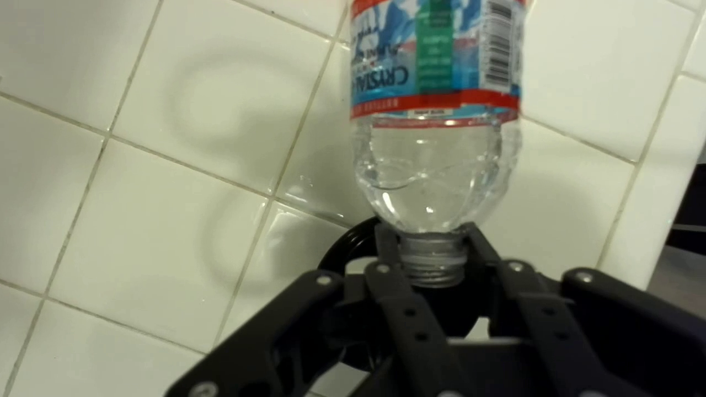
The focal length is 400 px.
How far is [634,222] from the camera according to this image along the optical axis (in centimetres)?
27.2

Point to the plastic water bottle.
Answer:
(436,160)

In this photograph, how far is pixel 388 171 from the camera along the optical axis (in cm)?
14.4

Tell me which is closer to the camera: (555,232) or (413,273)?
(413,273)

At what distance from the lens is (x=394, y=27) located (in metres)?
0.131

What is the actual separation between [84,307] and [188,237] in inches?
3.13

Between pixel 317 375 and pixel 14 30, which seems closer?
pixel 317 375

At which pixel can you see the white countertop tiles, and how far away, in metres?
(165, 220), 0.261 metres

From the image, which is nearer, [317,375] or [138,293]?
[317,375]

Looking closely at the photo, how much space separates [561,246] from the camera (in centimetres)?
27.0

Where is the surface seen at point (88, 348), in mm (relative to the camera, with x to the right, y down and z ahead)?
(-171, 94, 260)

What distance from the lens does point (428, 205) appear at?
0.145 m

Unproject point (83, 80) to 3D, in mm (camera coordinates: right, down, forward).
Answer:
(-174, -77, 258)

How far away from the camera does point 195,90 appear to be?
0.855ft

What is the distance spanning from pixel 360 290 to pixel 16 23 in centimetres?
29.1

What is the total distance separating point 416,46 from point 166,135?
19.2 centimetres

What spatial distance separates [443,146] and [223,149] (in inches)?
6.70

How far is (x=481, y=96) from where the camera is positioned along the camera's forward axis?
0.432 ft

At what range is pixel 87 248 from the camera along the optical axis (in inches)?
10.20
